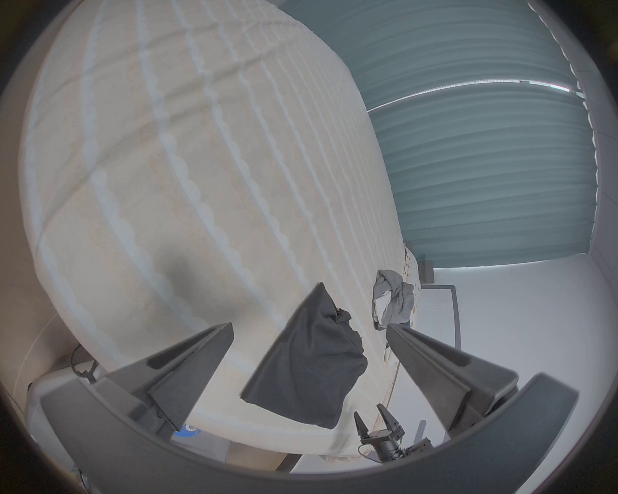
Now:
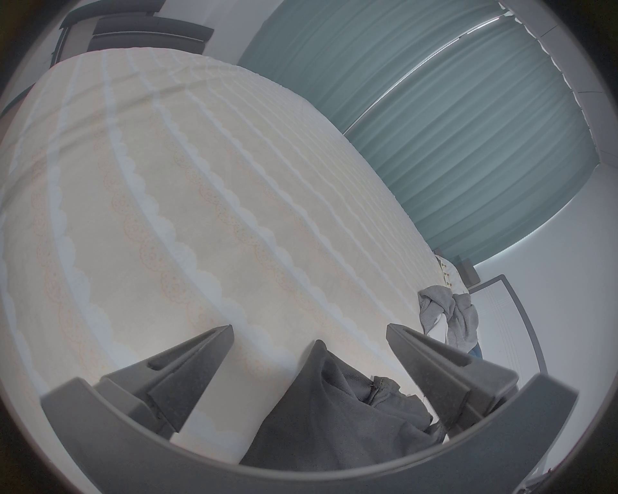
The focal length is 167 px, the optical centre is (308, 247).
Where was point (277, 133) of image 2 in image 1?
[321, 123]
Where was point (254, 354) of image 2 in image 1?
[296, 279]
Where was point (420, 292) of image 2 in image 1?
[379, 271]
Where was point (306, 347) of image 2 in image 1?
[315, 281]
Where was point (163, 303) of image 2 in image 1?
[265, 249]
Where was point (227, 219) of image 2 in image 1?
[292, 203]
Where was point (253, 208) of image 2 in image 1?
[304, 196]
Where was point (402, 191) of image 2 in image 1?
[399, 182]
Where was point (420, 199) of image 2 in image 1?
[412, 196]
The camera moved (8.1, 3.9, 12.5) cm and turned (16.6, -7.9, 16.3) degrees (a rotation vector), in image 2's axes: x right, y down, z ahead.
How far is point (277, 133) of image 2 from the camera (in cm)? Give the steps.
In image 1: (321, 123)
Lens distortion: too large to triangulate
Depth by eye ≈ 31.5 cm
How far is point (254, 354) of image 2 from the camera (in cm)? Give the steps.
In image 1: (296, 279)
Lens distortion: too large to triangulate
Depth by eye ≈ 11.0 cm
